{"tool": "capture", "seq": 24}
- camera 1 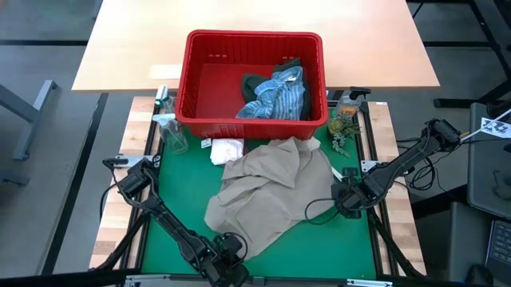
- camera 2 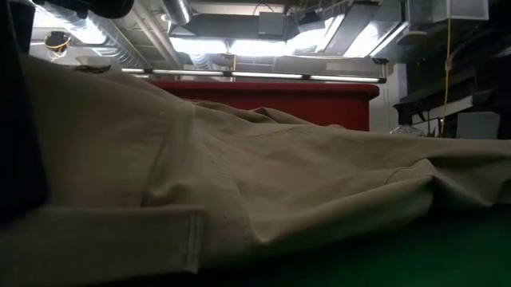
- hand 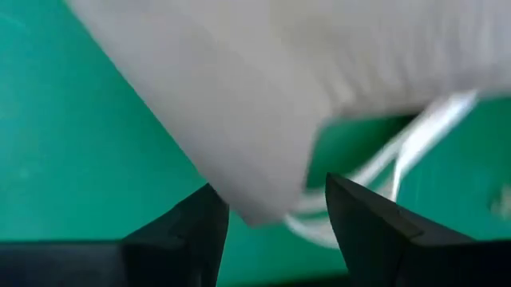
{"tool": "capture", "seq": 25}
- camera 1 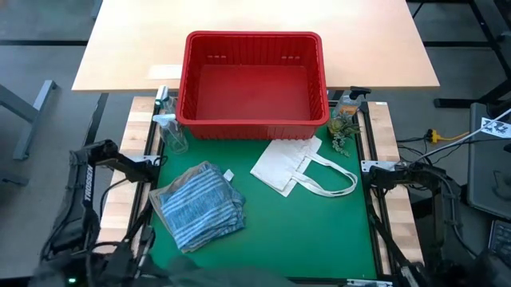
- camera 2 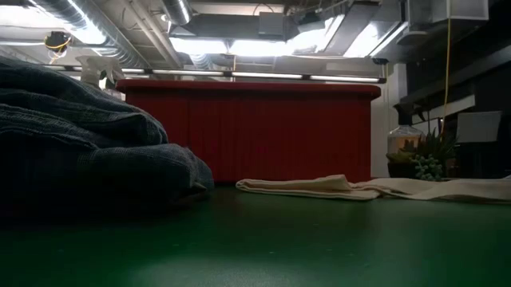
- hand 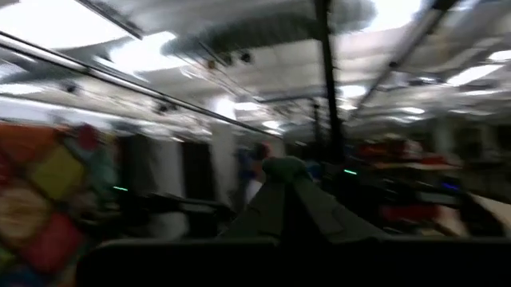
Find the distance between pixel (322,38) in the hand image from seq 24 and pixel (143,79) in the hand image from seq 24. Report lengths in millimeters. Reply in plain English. From pixel (322,38) in the hand image from seq 24 to pixel (143,79) in the hand image from seq 24 it is 95 mm.
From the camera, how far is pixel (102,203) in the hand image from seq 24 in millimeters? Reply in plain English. The range from the camera to pixel (102,203) in the hand image from seq 24 is 143 mm.
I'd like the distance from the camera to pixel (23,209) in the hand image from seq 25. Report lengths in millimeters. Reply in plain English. The depth of pixel (23,209) in the hand image from seq 25 is 1245 mm.
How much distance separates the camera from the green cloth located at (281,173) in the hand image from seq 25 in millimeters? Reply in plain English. The green cloth located at (281,173) in the hand image from seq 25 sits 101 mm from the camera.
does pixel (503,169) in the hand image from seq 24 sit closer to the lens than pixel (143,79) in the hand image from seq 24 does No.
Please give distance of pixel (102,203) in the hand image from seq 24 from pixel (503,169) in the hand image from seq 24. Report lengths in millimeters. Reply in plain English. The distance from pixel (102,203) in the hand image from seq 24 to pixel (503,169) in the hand image from seq 24 is 260 mm.
